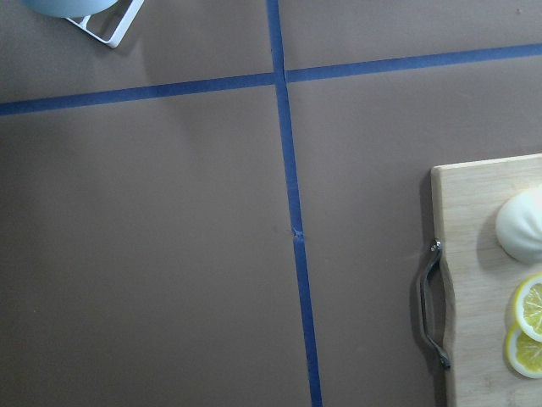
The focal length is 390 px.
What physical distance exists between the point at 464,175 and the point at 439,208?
0.111 ft

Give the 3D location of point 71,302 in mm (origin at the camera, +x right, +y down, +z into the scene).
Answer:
(-173, 83, 340)

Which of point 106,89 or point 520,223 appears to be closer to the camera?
point 520,223

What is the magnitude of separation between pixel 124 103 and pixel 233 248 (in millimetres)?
151

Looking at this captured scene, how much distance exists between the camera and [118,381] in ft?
1.15

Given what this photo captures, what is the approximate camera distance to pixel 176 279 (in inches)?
13.46

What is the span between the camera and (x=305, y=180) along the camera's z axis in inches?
13.27

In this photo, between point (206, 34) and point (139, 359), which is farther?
point (139, 359)

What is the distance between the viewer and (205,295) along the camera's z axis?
344mm

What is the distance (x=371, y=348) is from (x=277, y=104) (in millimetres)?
231

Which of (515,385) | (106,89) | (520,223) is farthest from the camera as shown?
(515,385)

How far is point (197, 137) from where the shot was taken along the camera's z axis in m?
0.33

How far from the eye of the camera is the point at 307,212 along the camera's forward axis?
1.115 ft

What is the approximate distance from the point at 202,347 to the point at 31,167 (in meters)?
0.21

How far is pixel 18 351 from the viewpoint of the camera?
34.2cm

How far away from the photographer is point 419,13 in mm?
326

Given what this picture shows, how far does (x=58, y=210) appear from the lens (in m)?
0.33

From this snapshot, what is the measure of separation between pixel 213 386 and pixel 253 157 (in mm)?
207

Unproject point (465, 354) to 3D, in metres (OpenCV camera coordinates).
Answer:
(0.169, 0.129, 0.342)

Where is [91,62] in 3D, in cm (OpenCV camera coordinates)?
(-14.6, -11.7, 32.1)

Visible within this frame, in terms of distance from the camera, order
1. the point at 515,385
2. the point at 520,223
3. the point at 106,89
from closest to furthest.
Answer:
1. the point at 520,223
2. the point at 106,89
3. the point at 515,385

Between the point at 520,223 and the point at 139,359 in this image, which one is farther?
the point at 139,359

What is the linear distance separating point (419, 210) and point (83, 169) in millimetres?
288
